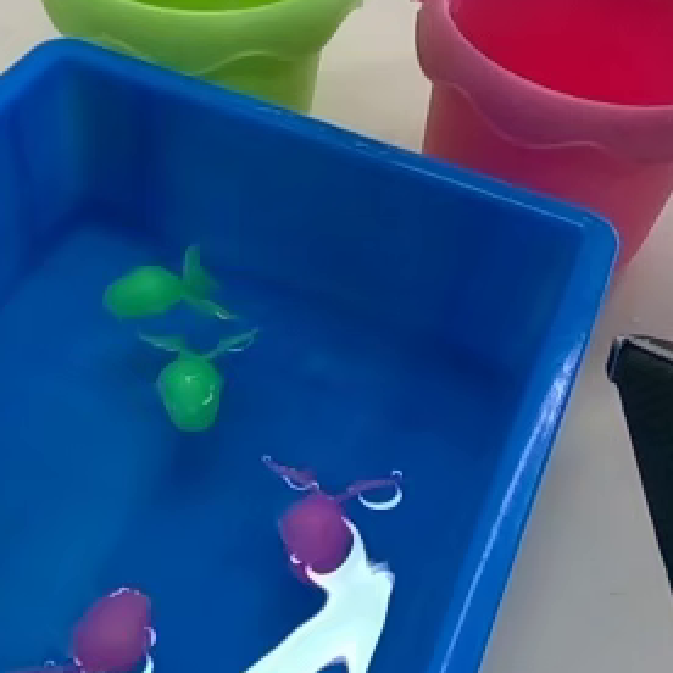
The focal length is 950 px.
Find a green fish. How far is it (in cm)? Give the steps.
Location: (149, 291)
Edge pixels: (115, 281), (215, 281)
Size in the image = 215 - 115 = 100 px
True size ≈ 3.3 cm
Distance = focal length * true size / size in the image = 950 * 3.3 / 100 = 31.4 cm
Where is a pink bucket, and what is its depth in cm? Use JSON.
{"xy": [583, 71], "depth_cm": 37.0}
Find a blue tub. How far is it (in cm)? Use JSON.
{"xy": [420, 298], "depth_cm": 28.7}
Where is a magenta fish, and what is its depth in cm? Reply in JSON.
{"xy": [113, 635], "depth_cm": 23.7}
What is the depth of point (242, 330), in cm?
31.6
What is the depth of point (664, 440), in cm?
9.2
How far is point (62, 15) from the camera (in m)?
0.314
